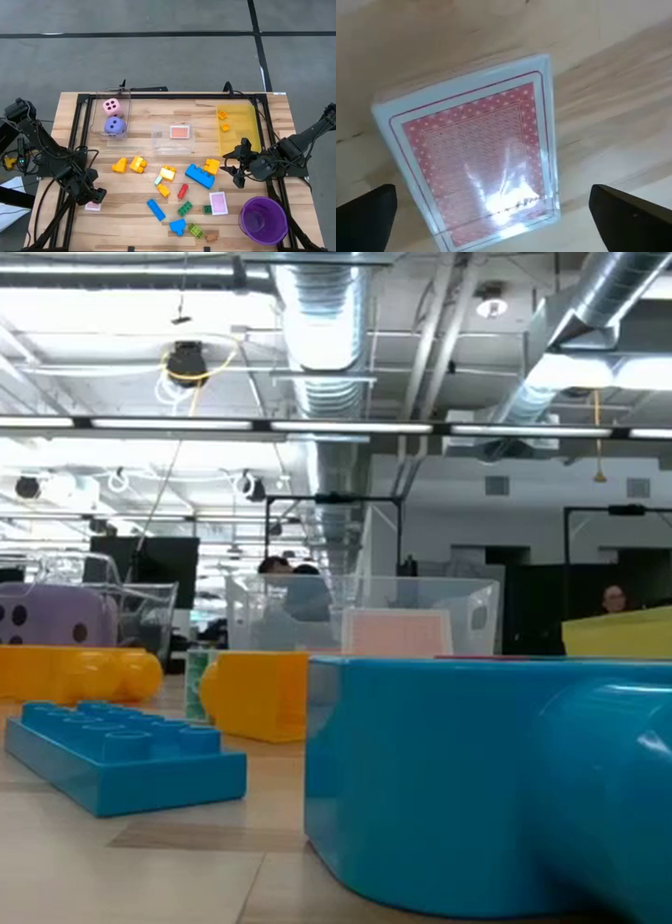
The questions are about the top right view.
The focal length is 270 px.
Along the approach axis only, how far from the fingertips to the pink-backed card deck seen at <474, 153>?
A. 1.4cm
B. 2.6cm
B. 2.6cm
